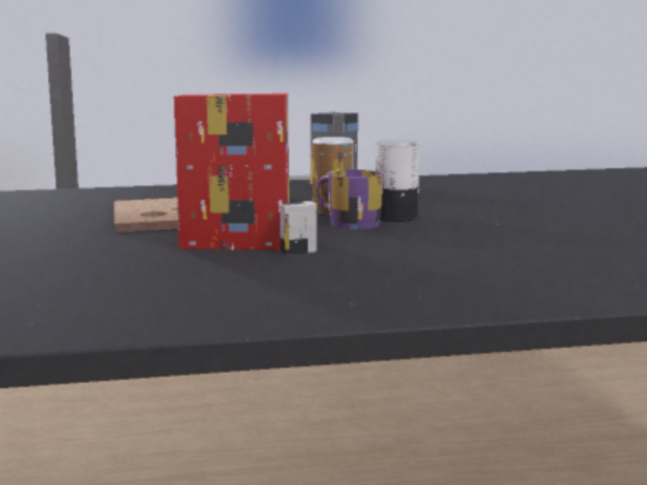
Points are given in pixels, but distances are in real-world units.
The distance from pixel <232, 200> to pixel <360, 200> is 8.3 in.
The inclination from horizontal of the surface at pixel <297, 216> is 90 deg.
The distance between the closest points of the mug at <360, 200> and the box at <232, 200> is 3.7 in.
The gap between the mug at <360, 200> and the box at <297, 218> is 4.9 in.
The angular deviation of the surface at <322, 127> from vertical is 0 deg.
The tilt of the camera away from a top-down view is 76 deg.
